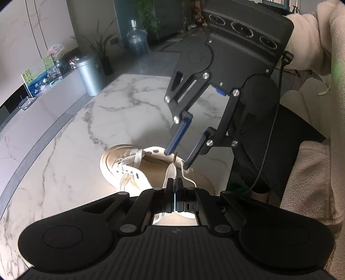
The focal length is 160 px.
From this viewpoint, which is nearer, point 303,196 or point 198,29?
point 303,196

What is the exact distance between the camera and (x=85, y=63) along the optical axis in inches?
44.59

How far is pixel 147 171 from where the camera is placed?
0.265 metres

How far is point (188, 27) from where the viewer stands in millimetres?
3022

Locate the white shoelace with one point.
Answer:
[170,172]

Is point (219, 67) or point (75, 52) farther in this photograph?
point (75, 52)

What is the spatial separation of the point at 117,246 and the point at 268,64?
0.609 ft

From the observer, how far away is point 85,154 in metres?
0.393

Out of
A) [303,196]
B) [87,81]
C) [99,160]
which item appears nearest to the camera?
[303,196]

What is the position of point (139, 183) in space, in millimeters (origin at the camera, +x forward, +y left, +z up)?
(236, 55, -62)

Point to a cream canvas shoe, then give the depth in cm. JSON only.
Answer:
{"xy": [150, 169], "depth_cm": 26.8}

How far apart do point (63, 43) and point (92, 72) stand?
60.2cm

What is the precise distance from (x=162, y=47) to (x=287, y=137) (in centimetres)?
248.3

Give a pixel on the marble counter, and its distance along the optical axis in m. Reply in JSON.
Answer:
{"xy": [121, 103], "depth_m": 0.533}

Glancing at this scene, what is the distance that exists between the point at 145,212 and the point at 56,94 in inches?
62.71

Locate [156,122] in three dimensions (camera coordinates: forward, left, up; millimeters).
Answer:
(449, 54, 58)

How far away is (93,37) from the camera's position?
1.406 metres

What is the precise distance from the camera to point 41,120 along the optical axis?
41.68 inches

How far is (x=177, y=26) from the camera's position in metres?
2.593

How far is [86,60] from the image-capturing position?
1.132 m
